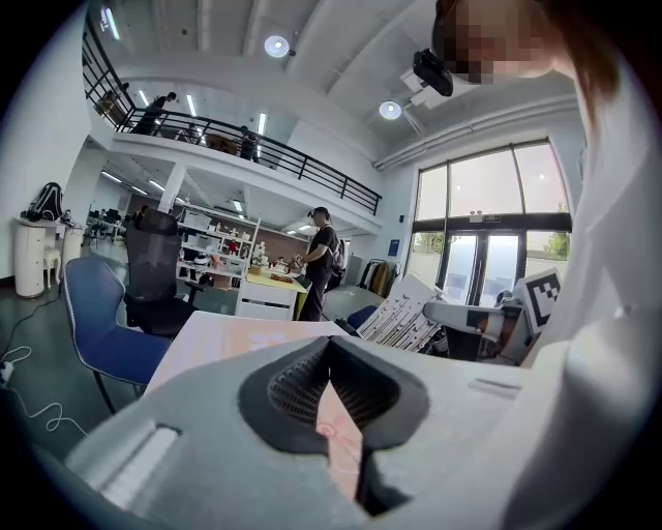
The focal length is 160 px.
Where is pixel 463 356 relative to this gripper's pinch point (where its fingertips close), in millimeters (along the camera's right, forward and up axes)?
(179, 48, -81)

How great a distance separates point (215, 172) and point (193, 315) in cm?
343.7

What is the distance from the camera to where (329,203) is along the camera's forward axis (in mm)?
3840

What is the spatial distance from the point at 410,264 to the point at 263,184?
398.8 cm

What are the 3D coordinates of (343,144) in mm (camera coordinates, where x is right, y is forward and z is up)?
(434, 4197, 3631)

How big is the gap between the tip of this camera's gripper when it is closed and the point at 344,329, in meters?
1.160

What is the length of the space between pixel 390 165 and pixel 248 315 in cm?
542.2

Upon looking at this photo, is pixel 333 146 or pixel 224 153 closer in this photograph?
pixel 224 153

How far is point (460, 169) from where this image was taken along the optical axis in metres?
2.882

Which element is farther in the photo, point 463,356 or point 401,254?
point 401,254

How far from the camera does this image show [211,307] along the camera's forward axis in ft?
6.894

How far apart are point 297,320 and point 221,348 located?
53.51 inches

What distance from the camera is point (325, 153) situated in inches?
155.45

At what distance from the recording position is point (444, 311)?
17.4 centimetres

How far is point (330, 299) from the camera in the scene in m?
3.712

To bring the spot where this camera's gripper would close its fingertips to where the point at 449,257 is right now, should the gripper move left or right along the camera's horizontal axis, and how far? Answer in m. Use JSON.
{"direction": "right", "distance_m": 2.605}

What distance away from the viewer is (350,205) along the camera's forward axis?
404.6 centimetres

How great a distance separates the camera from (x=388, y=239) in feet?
13.699

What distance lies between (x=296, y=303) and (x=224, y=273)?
7.279ft

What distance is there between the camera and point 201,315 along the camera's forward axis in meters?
0.513

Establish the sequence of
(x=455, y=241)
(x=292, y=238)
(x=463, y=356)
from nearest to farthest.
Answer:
(x=463, y=356), (x=455, y=241), (x=292, y=238)

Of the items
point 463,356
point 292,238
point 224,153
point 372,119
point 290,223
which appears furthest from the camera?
point 292,238

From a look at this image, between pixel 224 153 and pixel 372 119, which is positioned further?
pixel 372 119

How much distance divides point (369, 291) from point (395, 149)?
463.6 cm

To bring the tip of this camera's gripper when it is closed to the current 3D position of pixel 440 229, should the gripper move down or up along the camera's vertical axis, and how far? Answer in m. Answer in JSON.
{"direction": "up", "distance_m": 0.796}

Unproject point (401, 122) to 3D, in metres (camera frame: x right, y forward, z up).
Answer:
(2.124, 3.475, 4.096)

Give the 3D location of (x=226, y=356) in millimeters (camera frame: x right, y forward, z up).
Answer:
(-296, 356, -273)
